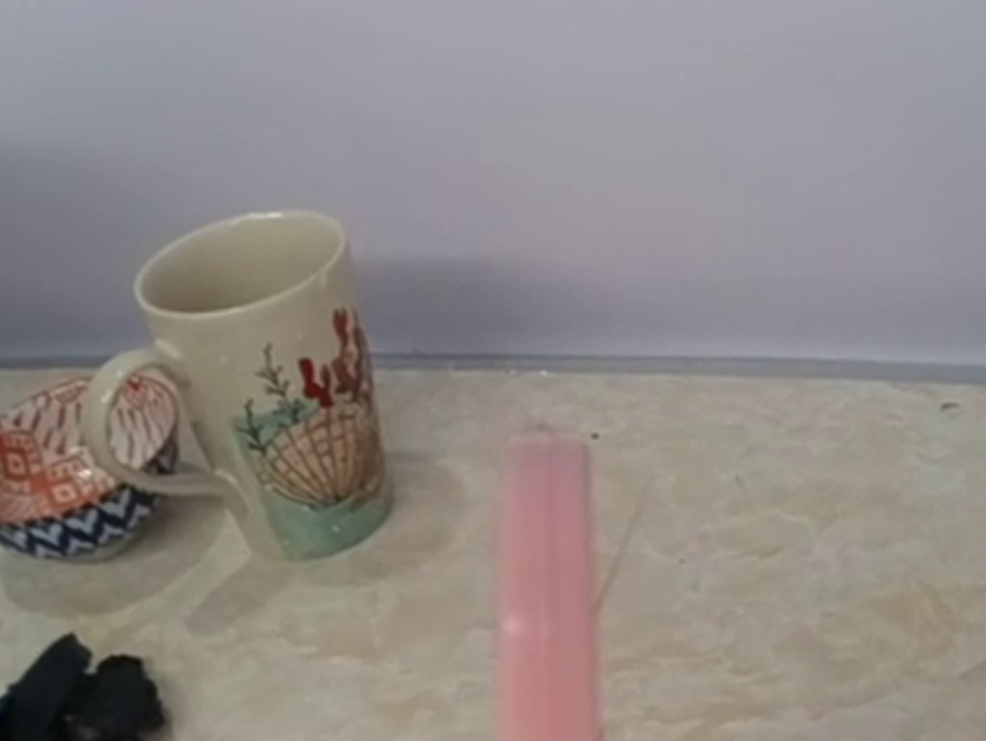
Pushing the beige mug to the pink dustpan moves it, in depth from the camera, closer
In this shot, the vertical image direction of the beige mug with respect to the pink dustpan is up.
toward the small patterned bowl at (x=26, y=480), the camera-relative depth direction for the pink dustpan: farther
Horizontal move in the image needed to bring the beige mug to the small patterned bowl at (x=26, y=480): left.
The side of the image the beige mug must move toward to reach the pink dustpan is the right.
